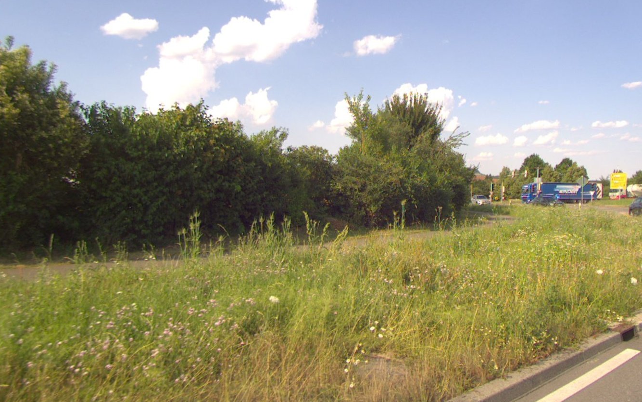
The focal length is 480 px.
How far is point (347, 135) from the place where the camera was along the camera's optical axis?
23935mm

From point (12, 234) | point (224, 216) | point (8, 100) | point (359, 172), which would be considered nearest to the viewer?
point (8, 100)

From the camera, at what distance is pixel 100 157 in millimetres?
10272

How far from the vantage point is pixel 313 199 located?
17777 mm

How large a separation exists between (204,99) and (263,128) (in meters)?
2.77

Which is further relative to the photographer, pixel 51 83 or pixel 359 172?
pixel 359 172

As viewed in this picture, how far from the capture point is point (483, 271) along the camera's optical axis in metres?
7.09

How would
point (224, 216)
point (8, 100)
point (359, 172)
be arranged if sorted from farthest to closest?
point (359, 172) > point (224, 216) > point (8, 100)

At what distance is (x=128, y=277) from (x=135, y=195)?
4568 millimetres

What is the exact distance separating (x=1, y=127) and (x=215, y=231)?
19.0 ft

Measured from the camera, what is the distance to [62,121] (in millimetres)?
9142

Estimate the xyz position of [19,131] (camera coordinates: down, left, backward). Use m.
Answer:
(-1.18, 5.30, -8.60)

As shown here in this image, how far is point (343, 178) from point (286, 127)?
2746 mm

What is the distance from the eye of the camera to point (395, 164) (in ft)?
57.4

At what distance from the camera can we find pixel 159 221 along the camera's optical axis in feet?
36.2

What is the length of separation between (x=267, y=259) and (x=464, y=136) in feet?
69.0

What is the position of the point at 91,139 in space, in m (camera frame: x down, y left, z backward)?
(-1.15, 4.43, -9.40)

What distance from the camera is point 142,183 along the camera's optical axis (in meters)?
10.5

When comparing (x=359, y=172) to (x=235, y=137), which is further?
(x=359, y=172)

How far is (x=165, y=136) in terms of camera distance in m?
10.7

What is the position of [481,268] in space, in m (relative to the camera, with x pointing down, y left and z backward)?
(0.96, -2.37, -6.97)

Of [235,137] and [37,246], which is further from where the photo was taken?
[235,137]

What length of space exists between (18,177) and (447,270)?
7.60 metres
